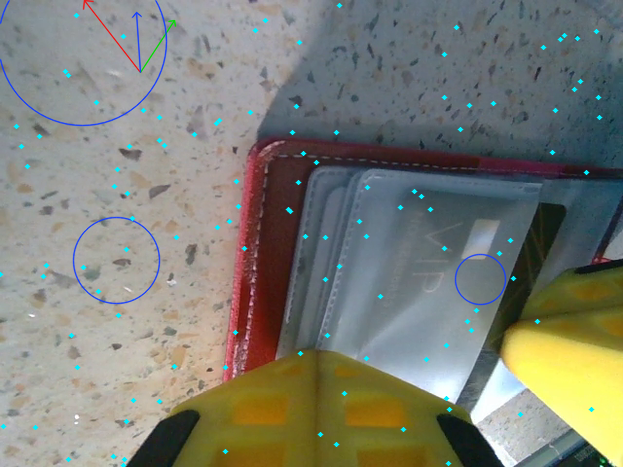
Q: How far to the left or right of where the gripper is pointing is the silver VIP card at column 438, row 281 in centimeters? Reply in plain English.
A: To be in line with the silver VIP card at column 438, row 281, the fingertips should slide 3 centimeters right.
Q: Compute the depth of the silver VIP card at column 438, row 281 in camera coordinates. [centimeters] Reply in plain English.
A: Relative to the camera, the silver VIP card at column 438, row 281 sits at a depth of 9 centimeters.
